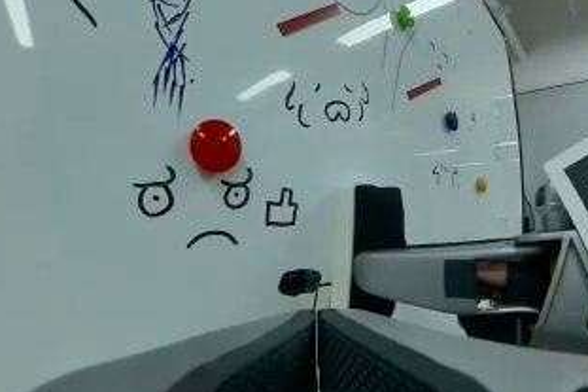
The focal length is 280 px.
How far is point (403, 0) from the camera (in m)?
0.322
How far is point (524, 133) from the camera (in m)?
2.408
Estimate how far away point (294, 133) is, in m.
0.196
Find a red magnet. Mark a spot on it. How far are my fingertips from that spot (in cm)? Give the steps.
Where the fingertips would meet: pixel (329, 303), depth ≈ 11.0 cm
Red magnet: pixel (214, 142), depth ≈ 14.9 cm
Ahead = object depth - fingertip depth = 14.9 - 11.0 = 3.9 cm
Right of the fingertips ≈ -5.9 cm
Down from the fingertips ≈ -6.9 cm
Total distance = √(ahead² + right² + down²) = √(3.9² + (-5.9)² + (-6.9)²) = 9.9 cm
